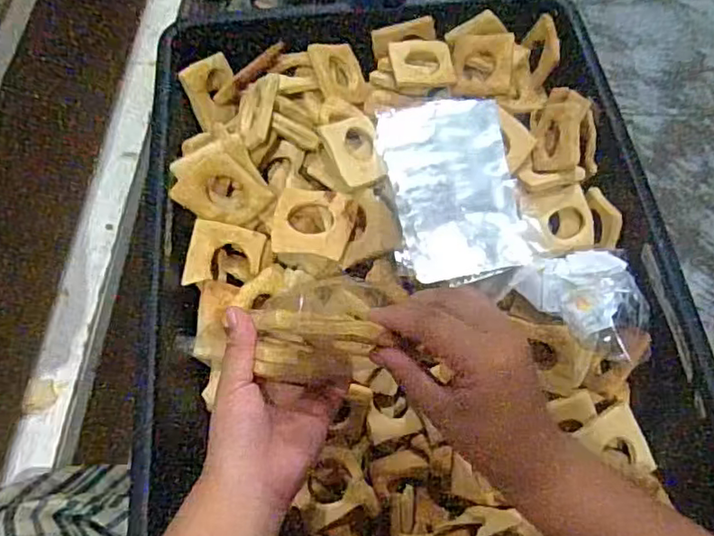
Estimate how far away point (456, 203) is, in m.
0.506
